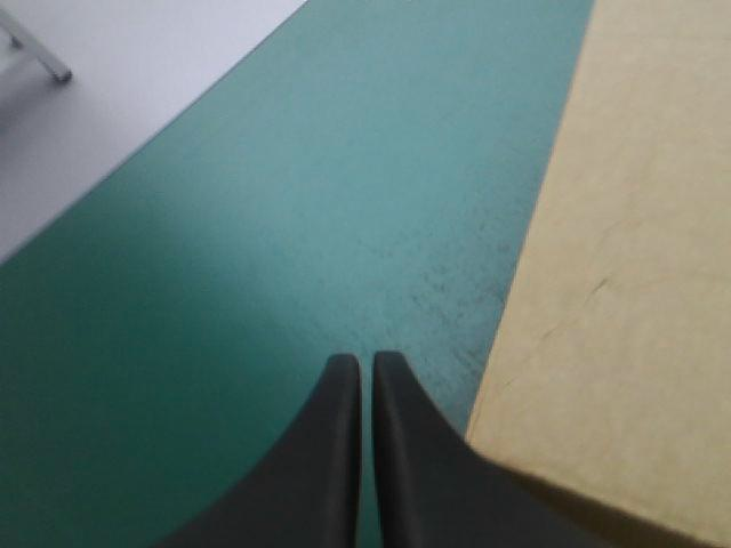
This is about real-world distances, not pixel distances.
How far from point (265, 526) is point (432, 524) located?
18 millimetres

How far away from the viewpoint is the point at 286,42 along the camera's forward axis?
0.412 m

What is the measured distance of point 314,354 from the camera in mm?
268

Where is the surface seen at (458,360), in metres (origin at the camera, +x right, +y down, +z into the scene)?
(0.043, 0.050, 0.249)

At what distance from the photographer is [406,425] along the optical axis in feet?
0.284

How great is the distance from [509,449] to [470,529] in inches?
1.37

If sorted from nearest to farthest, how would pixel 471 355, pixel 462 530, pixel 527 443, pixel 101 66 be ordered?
pixel 462 530 < pixel 527 443 < pixel 471 355 < pixel 101 66

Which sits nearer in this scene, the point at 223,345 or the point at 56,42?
the point at 223,345

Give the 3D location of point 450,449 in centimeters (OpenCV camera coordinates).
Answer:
(1.3, 2.9, 8.0)

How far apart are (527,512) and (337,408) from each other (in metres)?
0.036

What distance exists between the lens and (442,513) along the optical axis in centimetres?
6.4

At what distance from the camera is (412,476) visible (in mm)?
73

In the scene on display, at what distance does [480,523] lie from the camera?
6.2 centimetres

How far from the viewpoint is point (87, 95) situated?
0.612 meters

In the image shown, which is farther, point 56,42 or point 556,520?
point 56,42

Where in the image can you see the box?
(623, 275)

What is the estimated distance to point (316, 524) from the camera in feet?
0.202

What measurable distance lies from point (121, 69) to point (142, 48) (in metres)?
0.032
